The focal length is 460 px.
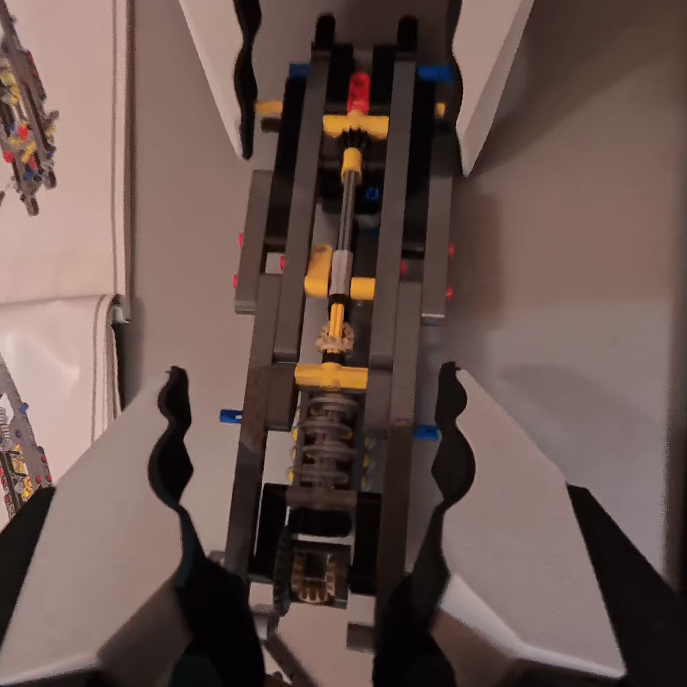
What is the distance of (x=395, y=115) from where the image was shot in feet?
0.59

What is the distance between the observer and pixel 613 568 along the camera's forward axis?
71 millimetres

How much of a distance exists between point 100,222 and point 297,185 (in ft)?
0.42

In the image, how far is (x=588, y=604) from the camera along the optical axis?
6.4 centimetres

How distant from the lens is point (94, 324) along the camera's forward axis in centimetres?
21.9

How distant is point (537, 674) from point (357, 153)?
0.17 m

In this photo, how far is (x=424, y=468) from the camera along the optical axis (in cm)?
18.0

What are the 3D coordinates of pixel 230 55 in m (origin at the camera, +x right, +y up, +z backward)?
(-0.038, 0.092, -0.166)

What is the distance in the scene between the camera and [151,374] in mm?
222

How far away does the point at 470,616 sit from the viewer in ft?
0.20

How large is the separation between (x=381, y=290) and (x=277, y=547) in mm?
91

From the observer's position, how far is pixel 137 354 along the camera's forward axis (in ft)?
0.74

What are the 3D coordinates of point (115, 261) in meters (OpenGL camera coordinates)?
(-0.117, 0.039, -0.236)

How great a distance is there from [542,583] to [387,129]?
0.526 feet

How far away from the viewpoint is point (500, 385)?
0.591 ft

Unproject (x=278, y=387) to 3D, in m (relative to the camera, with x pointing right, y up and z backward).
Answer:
(-0.022, -0.016, -0.150)
